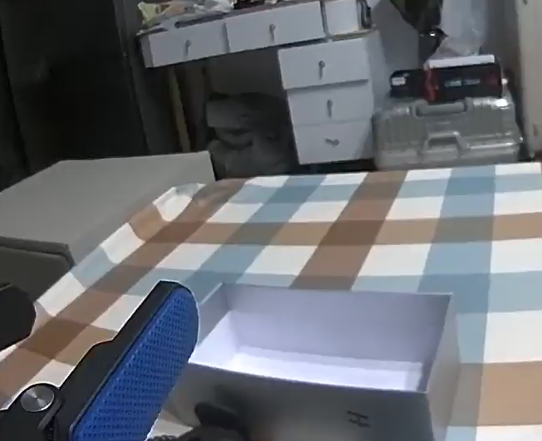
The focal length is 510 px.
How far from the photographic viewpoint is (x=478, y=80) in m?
1.431

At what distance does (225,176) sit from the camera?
2.171 metres

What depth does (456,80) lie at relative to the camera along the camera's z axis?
4.775 feet

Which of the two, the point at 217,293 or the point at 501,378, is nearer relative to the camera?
the point at 501,378

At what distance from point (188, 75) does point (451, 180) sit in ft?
6.373

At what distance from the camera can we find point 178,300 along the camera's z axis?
0.370ft

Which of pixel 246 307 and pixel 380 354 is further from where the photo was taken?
pixel 246 307

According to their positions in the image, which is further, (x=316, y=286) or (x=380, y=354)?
(x=316, y=286)

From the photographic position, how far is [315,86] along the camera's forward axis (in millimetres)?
1854

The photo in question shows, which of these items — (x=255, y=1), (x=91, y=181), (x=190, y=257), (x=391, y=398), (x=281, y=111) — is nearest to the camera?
(x=391, y=398)

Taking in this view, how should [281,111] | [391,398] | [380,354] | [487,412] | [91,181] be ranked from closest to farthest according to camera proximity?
[391,398] < [487,412] < [380,354] < [91,181] < [281,111]

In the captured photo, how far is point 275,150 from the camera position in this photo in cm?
212.3

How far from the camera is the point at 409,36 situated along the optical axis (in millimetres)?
2016

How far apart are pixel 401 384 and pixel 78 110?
7.434ft

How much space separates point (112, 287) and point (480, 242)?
409 millimetres

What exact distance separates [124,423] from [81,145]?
2467mm

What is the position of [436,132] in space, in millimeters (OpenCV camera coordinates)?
(513, -272, 1522)

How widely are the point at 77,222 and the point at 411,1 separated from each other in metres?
1.610

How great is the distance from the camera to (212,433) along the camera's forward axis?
298mm

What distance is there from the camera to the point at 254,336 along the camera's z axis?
408 mm

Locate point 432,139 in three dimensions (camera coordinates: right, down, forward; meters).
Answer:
(0.503, -0.250, 1.535)

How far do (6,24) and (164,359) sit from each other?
2803mm

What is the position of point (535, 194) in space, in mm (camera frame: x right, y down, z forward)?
(312, -25, 550)
